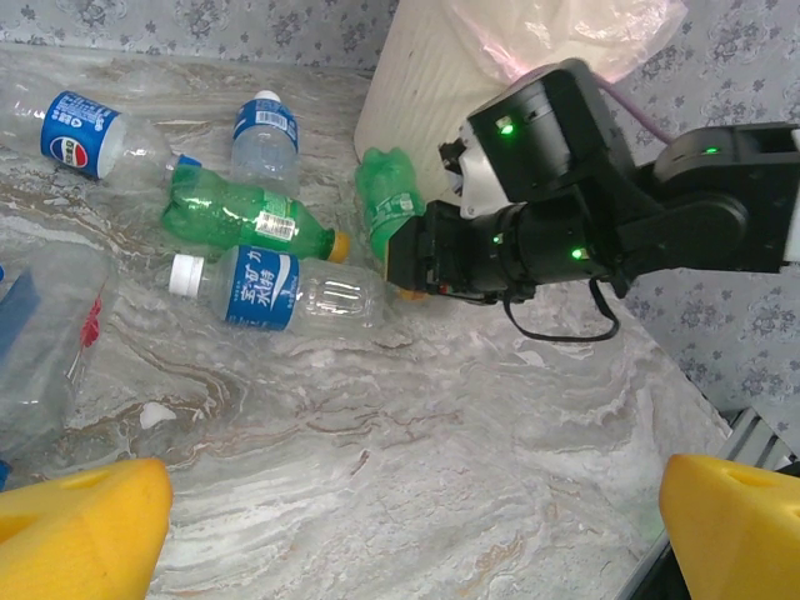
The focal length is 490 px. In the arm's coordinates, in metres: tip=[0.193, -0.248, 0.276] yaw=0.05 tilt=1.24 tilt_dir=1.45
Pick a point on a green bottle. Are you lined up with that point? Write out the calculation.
Green bottle: at (384, 206)
Going straight down, the gripper lands: below the image
Error right in the image ≈ 0.055 m
Error up in the image ≈ 0.336 m
Image right, in the arm's axes = (cos(yaw), sin(yaw)) = (cos(0.05), sin(0.05)) = (0.999, 0.050)
Image up, in the arm's axes = (-sin(yaw), cos(yaw)) = (-0.050, 0.999)
Move = error right × image right + error up × image up = 0.055 × (0.999, 0.050) + 0.336 × (-0.050, 0.999) = (0.038, 0.338) m
Goal = tip + move = (0.193, -0.248) + (0.038, 0.338) = (0.231, 0.090) m
Distance to move = √(0.038² + 0.338²) = 0.340 m
Lined up (within 0.02 m)? 0.340 ≥ 0.02, so no
